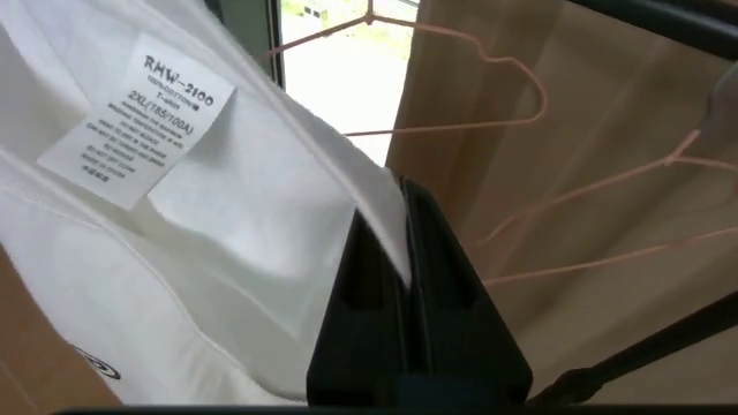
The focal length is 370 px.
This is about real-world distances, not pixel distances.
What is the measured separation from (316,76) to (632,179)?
0.903m

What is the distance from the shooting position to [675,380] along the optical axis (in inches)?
24.71

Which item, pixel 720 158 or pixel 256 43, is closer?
pixel 720 158

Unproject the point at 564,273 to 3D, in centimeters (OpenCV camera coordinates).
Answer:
(33.7, 11.0, 64.4)

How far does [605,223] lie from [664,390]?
0.362 metres

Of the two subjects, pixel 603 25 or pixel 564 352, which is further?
pixel 564 352

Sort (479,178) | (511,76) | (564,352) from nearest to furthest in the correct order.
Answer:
(511,76) → (479,178) → (564,352)

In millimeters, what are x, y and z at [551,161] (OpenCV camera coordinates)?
(264, -69, 540)

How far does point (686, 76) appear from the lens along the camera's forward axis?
38.8 centimetres

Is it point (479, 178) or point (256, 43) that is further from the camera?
point (256, 43)

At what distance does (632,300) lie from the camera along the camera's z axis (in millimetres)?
608

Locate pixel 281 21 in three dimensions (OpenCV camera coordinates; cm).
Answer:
(-24.7, -54.0, 107.0)

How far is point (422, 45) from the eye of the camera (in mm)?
545

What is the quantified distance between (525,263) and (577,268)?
0.110 meters

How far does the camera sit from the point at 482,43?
495mm

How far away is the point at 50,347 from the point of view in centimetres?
112.4

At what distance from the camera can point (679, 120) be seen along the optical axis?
415mm

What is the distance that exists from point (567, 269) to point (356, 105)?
72.3cm

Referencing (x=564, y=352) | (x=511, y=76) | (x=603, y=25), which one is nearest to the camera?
(x=603, y=25)

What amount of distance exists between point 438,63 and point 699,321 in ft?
1.405

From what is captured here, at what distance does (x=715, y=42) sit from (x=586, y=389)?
0.371m

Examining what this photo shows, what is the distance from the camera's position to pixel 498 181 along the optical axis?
2.002 ft

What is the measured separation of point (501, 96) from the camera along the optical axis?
20.82 inches
